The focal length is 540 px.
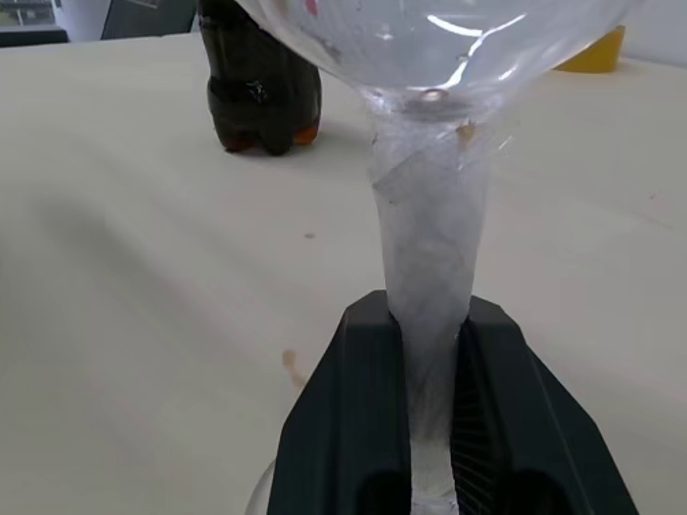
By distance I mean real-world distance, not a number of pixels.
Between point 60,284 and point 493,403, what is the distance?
0.640 ft

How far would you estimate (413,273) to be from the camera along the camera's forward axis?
0.244ft

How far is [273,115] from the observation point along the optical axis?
29.6 cm

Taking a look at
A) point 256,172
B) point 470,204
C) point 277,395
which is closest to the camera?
point 470,204

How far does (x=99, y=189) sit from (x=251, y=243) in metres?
0.109

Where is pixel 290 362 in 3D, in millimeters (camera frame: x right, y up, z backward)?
(-17, -33, -172)

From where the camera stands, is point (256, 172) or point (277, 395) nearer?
point (277, 395)

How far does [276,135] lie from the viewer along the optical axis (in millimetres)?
309

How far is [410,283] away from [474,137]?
0.022 m

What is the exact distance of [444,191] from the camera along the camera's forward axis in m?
0.069

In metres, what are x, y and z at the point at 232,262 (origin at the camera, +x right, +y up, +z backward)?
(-0.046, -0.002, -0.225)

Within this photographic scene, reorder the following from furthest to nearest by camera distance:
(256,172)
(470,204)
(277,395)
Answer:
1. (256,172)
2. (277,395)
3. (470,204)

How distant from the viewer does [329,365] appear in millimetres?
71

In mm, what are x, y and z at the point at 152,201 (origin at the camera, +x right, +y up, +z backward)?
(-97, 29, -277)

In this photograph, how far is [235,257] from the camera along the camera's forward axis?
0.228 m

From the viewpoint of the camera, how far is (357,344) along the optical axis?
0.233 feet

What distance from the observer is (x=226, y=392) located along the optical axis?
16.1 cm

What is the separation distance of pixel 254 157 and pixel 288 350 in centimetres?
18.1

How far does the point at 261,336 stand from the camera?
0.601 ft

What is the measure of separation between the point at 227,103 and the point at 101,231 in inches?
3.80
